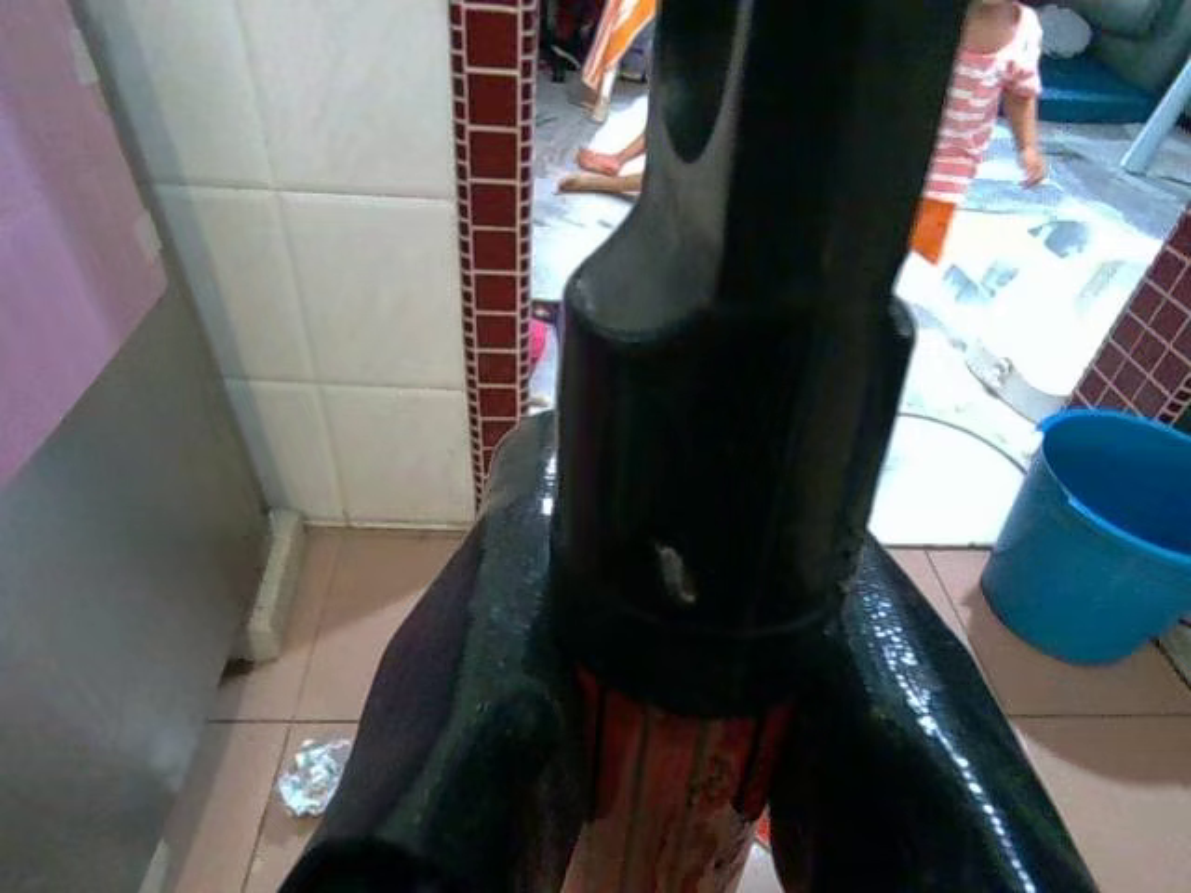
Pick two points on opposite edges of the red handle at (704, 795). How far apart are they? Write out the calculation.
Real size ≈ 1.6 cm
Opposite edges: (597, 786), (766, 801)
Apparent size = √((766 − 597)² + (801 − 786)²) = 170 px
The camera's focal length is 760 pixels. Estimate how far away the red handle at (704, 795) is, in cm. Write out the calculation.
Distance = focal length × real size ÷ apparent size = 760 × 1.6 ÷ 170 = 7.2 cm
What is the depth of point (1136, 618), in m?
0.919
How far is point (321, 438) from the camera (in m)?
0.985
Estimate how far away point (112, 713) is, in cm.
62.2
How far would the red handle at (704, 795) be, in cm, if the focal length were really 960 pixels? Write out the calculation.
Distance = focal length × real size ÷ apparent size = 960 × 1.6 ÷ 170 = 9.0 cm
